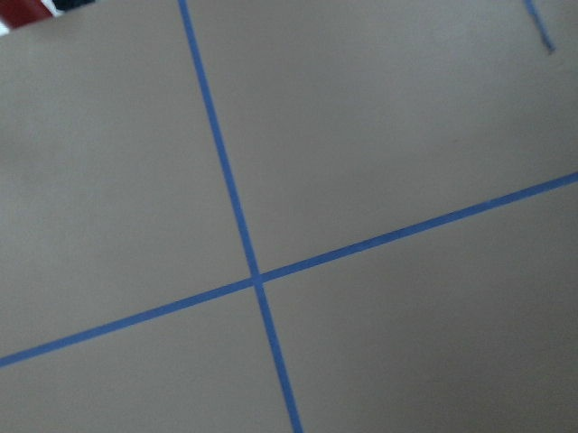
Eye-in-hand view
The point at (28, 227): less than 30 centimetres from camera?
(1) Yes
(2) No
2

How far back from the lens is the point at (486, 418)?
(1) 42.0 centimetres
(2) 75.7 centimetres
1

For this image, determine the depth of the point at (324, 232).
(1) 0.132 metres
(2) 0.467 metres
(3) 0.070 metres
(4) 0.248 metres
2

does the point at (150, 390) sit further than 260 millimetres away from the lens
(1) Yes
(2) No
1

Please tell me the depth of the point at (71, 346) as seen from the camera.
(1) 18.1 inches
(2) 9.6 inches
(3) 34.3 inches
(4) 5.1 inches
1

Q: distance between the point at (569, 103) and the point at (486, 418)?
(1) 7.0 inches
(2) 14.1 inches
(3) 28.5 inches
2

